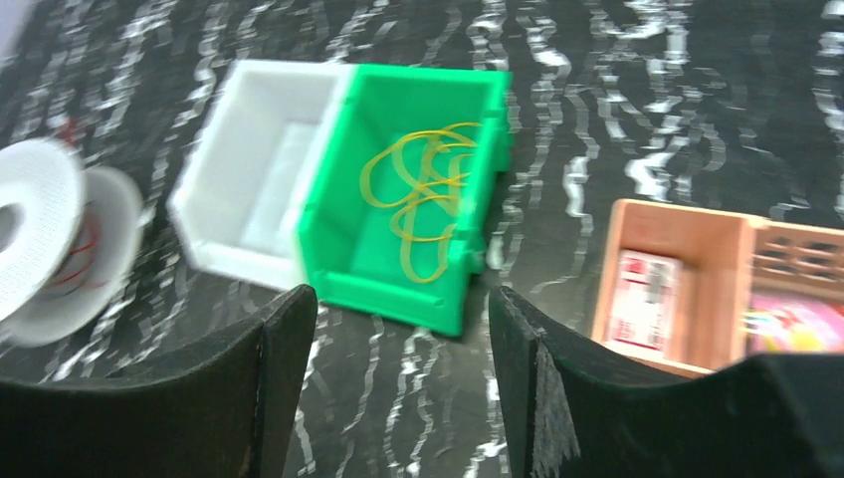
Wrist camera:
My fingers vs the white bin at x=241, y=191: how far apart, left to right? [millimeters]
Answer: left by 156 mm
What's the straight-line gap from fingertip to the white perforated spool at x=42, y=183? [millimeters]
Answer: 450 mm
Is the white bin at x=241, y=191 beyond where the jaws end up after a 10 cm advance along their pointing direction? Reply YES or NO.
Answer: YES
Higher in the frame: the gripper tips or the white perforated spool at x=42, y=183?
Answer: the white perforated spool at x=42, y=183
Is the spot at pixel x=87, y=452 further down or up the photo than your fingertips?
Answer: down
